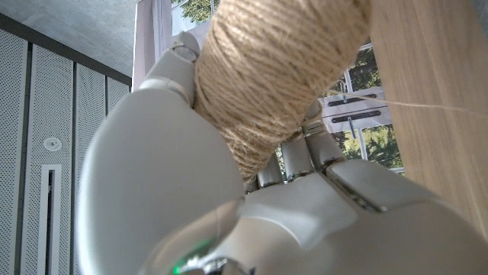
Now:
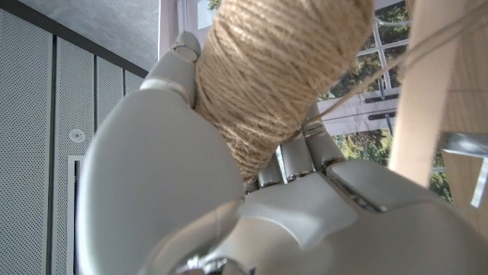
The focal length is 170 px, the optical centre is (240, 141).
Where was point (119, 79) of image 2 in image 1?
[101, 86]
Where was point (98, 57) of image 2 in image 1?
[78, 64]
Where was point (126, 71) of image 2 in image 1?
[109, 78]
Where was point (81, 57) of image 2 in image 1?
[59, 64]
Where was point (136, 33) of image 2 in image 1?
[117, 40]
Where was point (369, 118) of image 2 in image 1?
[332, 120]
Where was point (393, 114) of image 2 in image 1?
[355, 116]
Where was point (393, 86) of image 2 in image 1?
[354, 90]
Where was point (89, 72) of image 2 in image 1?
[68, 79]
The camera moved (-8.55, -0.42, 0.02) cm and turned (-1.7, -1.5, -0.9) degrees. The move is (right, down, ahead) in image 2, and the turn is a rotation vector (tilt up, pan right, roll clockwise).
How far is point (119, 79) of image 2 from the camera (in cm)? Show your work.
In image 1: (101, 86)
Lens distortion: small, but non-square pixels can throw off triangulation
Estimated depth ≈ 128.1 cm
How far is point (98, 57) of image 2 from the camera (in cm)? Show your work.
In image 1: (78, 64)
Lens distortion: small, but non-square pixels can throw off triangulation
Estimated depth ≈ 116.9 cm
